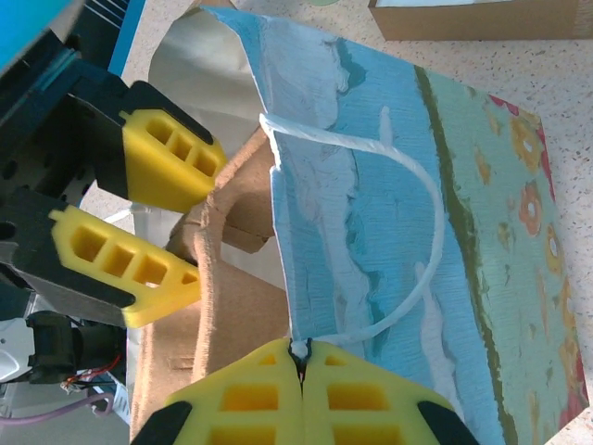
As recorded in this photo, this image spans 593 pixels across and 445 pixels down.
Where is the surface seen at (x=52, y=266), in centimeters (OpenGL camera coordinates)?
(-7.7, -1.3, -11.2)

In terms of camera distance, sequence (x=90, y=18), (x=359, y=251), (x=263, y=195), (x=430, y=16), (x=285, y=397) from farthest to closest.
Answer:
(x=90, y=18)
(x=430, y=16)
(x=263, y=195)
(x=359, y=251)
(x=285, y=397)

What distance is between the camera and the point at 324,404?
0.062 metres

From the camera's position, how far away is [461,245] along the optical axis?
0.170 metres

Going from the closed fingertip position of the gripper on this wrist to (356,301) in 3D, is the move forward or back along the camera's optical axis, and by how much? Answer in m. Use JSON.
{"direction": "forward", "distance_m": 0.031}

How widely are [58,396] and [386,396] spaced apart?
31.23 inches

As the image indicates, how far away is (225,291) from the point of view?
5.24 inches

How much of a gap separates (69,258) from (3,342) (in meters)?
0.432

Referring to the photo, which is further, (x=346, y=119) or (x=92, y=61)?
(x=92, y=61)

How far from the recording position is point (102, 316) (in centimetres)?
13.4

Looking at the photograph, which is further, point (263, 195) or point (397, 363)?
point (263, 195)

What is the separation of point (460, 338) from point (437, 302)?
0.021m

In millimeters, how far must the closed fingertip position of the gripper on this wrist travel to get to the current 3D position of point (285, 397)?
29

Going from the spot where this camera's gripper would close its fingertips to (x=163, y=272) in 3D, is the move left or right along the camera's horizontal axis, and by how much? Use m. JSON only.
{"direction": "left", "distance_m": 0.053}

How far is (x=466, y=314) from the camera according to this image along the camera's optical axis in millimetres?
162

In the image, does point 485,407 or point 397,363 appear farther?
point 485,407

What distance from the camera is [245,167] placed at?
0.462ft

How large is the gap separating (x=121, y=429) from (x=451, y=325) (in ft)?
1.898

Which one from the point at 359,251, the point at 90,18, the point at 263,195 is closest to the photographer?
the point at 359,251

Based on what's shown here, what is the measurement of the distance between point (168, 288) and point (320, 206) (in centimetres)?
6.3

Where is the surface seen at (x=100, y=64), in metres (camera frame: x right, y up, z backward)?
(-0.416, 0.341, -0.757)

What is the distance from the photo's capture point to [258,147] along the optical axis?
13.4cm

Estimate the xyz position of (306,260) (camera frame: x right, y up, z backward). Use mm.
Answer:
(3, -10, -110)

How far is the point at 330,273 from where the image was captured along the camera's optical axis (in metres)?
0.118

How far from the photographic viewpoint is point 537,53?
0.333m

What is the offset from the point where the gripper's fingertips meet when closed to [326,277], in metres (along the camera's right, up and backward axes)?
(0.008, 0.018, -0.023)

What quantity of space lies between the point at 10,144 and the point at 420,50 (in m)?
0.395
